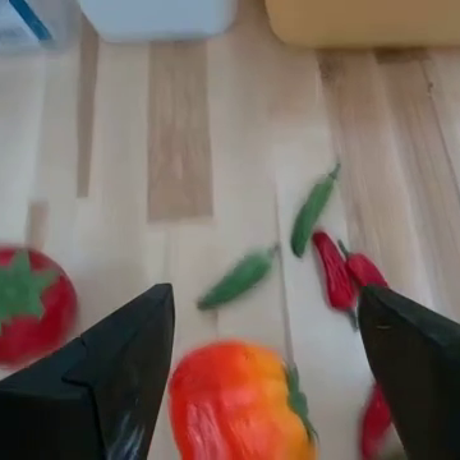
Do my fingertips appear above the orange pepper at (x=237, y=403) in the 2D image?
Yes.

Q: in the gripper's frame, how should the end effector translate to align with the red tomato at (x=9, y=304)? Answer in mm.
The gripper is lined up with the red tomato at (x=9, y=304) once it moves 124 mm left and 53 mm down.

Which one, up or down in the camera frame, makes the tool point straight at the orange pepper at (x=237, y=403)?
In the camera picture, the jaws need to travel toward the orange pepper at (x=237, y=403) by going down.

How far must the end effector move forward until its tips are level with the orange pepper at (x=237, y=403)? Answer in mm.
The forward offset of the orange pepper at (x=237, y=403) from the gripper's fingertips along the gripper's axis is 43 mm.

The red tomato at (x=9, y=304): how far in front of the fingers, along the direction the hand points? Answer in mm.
The axial distance from the jaws to the red tomato at (x=9, y=304) is 88 mm.

